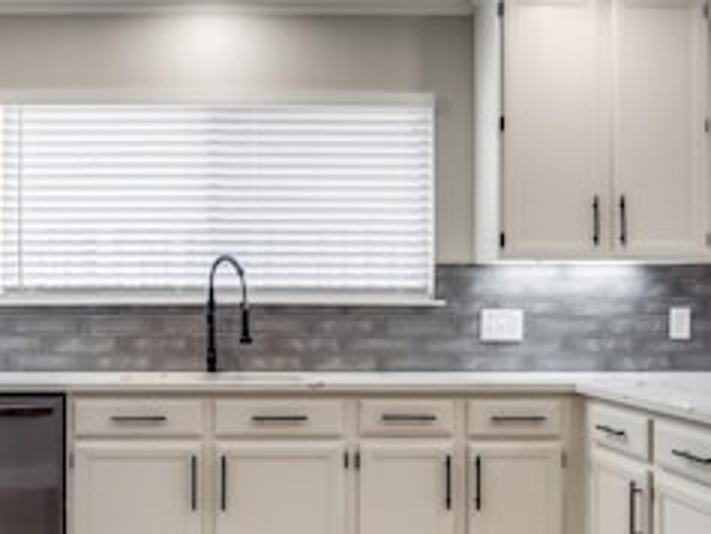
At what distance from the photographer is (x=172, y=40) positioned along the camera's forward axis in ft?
13.6

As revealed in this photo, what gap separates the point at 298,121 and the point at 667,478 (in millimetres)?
2061

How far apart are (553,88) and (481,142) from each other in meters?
0.35

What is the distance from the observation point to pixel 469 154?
14.0ft

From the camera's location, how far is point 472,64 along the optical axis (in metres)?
4.26

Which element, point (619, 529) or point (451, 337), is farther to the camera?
point (451, 337)

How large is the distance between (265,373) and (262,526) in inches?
28.5

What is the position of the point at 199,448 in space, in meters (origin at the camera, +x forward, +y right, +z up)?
(3.50, -0.54, -0.63)

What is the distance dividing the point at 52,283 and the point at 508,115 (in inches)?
74.8

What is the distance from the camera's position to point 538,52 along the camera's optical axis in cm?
396

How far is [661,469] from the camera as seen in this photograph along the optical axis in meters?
2.99

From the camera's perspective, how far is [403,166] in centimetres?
426

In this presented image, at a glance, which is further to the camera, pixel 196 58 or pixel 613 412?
pixel 196 58

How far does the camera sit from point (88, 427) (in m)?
3.48

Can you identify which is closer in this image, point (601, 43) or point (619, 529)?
point (619, 529)

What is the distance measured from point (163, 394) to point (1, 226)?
3.65ft

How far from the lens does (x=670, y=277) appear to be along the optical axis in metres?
4.31

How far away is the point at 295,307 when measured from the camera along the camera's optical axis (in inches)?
163

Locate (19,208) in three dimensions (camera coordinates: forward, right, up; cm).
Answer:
(407, -136, 24)

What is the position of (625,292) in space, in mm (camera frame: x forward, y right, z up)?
(4267, 1076, -109)

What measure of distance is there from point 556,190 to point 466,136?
1.65ft
